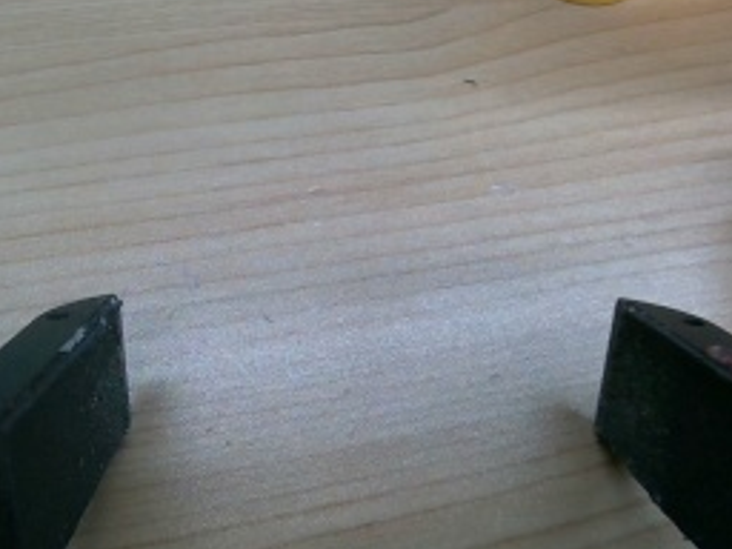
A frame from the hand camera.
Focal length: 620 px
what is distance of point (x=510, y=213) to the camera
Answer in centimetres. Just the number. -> 13
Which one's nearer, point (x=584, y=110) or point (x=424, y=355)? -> point (x=424, y=355)
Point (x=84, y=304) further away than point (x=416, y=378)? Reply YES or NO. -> NO
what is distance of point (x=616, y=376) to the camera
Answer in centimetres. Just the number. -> 9
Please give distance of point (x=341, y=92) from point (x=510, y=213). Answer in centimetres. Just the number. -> 5
